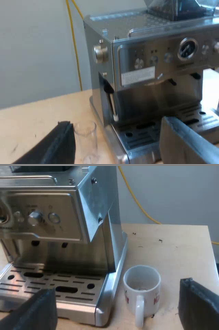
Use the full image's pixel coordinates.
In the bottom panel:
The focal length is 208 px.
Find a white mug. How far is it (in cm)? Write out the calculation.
Location: (141, 284)
Edges: (125, 295), (159, 295)
Size in pixels = 159 − 125 = 34 px
Actual size ≈ 7.6 cm
Depth = focal length × actual size / size in pixels = 208 × 7.6 / 34 = 46.5 cm
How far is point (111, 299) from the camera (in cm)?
48.5
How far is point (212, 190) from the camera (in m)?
1.163
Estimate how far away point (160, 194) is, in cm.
127.3
